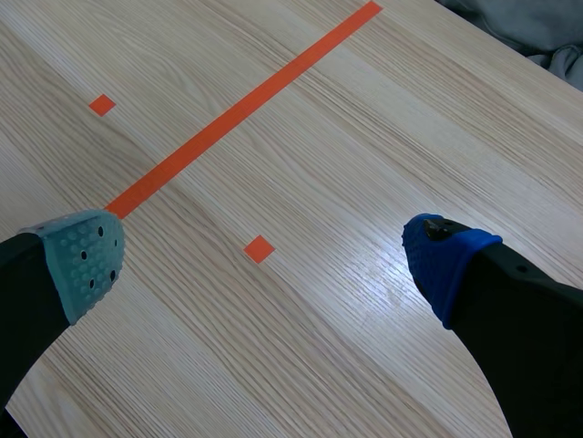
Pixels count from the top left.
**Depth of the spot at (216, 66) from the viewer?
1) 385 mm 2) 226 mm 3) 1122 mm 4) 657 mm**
1

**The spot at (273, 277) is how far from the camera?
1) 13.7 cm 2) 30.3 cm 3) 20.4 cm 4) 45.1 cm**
2

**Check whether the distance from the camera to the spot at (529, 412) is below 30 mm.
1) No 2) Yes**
1

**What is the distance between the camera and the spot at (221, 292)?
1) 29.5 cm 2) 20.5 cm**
1

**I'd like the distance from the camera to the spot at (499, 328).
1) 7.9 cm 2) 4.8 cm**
1

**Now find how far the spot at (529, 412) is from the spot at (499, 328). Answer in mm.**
17 mm.

